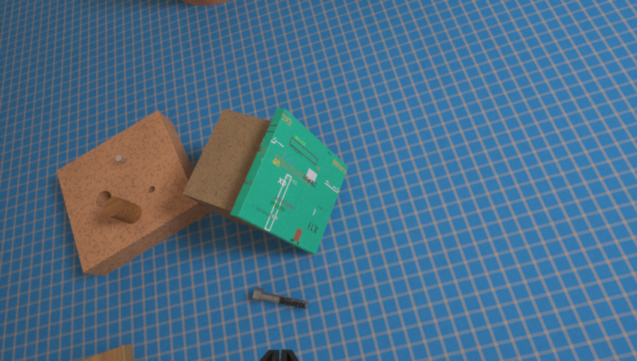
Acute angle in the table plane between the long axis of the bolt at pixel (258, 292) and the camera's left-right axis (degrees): 11 degrees
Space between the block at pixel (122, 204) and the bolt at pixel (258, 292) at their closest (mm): 77 millimetres
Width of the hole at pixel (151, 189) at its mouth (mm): 6 millimetres
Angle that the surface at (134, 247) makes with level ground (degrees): 90 degrees
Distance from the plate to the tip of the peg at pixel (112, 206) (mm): 23 millimetres
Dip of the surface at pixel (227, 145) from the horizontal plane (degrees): 0 degrees
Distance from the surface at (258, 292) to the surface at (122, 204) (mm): 122 millimetres
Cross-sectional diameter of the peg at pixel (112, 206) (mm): 16 millimetres
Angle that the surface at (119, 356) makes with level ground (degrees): 2 degrees
